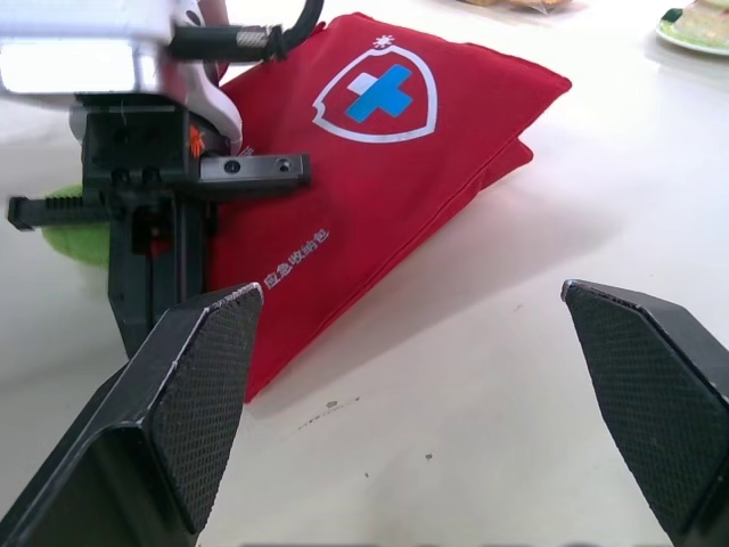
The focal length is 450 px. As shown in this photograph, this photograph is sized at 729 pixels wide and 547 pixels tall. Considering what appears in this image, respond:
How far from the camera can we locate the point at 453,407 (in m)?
0.154

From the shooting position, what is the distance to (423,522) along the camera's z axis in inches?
5.03

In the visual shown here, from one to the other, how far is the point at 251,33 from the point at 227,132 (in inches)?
2.50

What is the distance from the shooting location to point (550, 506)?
12.7 centimetres

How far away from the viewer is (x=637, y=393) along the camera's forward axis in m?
0.075

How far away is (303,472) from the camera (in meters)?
0.140

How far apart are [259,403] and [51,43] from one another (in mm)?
121

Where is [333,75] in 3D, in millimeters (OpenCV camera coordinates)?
(-17, -101, 227)

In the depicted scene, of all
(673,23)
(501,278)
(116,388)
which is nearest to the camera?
(116,388)

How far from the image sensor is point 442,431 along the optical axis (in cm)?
14.8

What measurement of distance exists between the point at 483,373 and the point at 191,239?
0.121 metres

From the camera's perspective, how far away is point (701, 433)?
0.202 ft

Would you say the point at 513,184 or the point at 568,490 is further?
the point at 513,184

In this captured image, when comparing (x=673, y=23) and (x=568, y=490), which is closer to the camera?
(x=568, y=490)

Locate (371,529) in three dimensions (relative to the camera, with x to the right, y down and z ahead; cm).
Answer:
(0.2, 7.4, 12.7)

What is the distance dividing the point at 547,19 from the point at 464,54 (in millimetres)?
361

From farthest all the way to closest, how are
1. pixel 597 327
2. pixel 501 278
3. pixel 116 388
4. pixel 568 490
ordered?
pixel 501 278
pixel 568 490
pixel 597 327
pixel 116 388

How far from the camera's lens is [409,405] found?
156 mm

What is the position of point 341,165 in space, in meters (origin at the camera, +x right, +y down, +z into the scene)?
(-0.011, -0.048, 0.199)

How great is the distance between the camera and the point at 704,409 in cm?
6.1

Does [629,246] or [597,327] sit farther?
[629,246]

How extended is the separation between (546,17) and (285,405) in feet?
1.716

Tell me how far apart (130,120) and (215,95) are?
35mm
